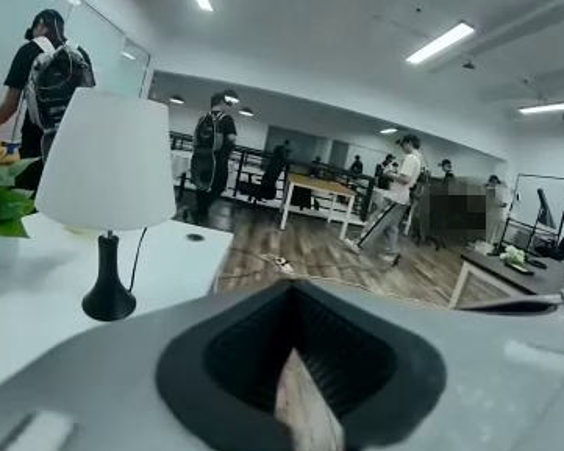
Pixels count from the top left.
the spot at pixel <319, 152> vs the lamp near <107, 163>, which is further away Comparing the spot at pixel <319, 152> with the lamp near <107, 163>, the object at greater depth is the spot at pixel <319, 152>.
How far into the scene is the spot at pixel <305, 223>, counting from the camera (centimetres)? From where the picture was taken, the spot at pixel <305, 223> is about 376.9 centimetres away.
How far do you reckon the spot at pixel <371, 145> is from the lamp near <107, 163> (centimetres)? Between the spot at pixel <371, 145> and the lamp near <107, 163>, the distance is 475.7 centimetres.
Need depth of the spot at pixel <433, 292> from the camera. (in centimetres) From the viewpoint of this photo, the spot at pixel <433, 292> is 232.8 centimetres away.
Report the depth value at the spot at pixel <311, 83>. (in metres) The spot at pixel <311, 83> is at a depth of 3.339 metres.
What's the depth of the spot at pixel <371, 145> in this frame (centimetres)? The camera sees the spot at pixel <371, 145> at a depth of 430.9 centimetres.
